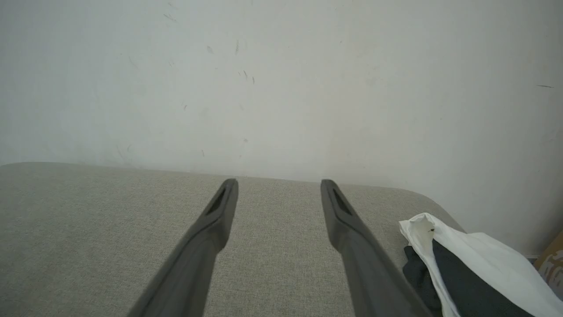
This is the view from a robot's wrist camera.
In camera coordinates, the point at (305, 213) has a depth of 14.2 in.
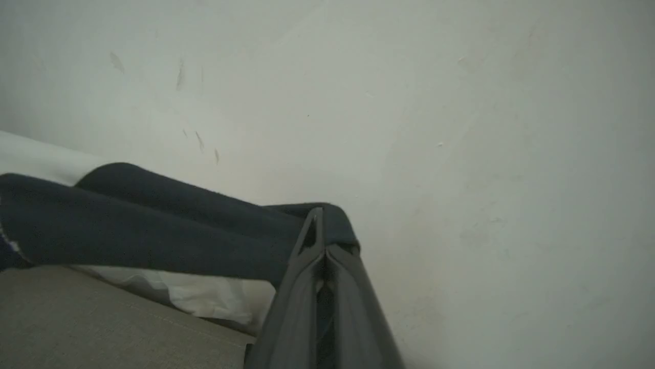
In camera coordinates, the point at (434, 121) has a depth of 6.9 in.
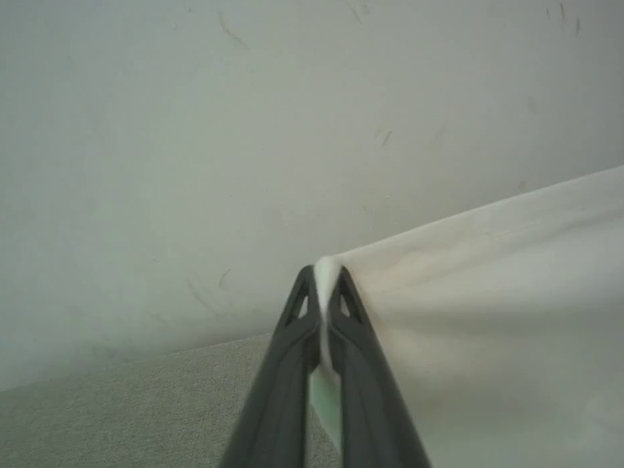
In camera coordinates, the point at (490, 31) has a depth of 9.7 in.
